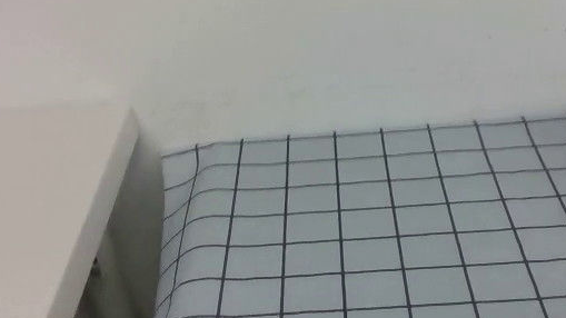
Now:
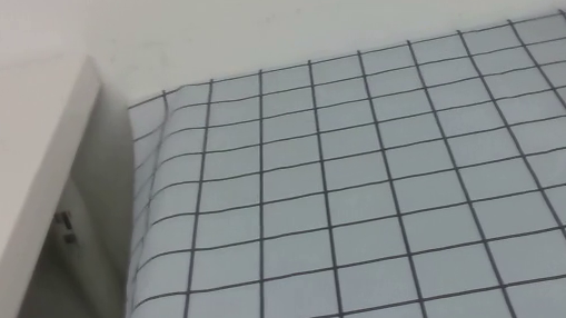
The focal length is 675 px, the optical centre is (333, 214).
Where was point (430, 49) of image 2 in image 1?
[448, 137]
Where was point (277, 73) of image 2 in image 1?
[303, 141]
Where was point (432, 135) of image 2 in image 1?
[444, 227]
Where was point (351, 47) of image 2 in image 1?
[374, 124]
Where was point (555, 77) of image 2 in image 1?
[561, 184]
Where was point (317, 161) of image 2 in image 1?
[336, 240]
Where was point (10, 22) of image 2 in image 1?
[62, 70]
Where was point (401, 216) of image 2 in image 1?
[410, 308]
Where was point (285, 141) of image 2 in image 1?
[307, 215]
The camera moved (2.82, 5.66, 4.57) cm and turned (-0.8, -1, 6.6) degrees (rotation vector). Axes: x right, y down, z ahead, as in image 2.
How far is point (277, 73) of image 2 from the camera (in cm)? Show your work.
Same point in image 1: (303, 141)
Lens distortion: small
Corrected for the turn = (303, 141) rotated by (0.8, 1, -6.6) degrees = (306, 135)
Shift in y = 135 - 73 = 62 px
Pixels from centre = 135 - 214 = -79 px
Depth = (focal length · move down - pixels from centre · move ahead) / shift = (675 · 5.66 - (-79) · 4.57) / 62 = (3820.5 - (-361.03)) / 62 = 4181.53 / 62 = 67.4 cm
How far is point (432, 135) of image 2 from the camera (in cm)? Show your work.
Same point in image 1: (444, 227)
Lens distortion: small
Corrected for the turn = (444, 227) rotated by (0.8, 1, -6.6) degrees = (456, 204)
Shift in y = 204 - 135 = 69 px
Pixels from centre = 204 - 214 = -10 px
Depth = (focal length · move down - pixels from centre · move ahead) / shift = (675 · 5.66 - (-10) · 4.57) / 69 = (3820.5 - (-45.7)) / 69 = 3866.2 / 69 = 56.0 cm
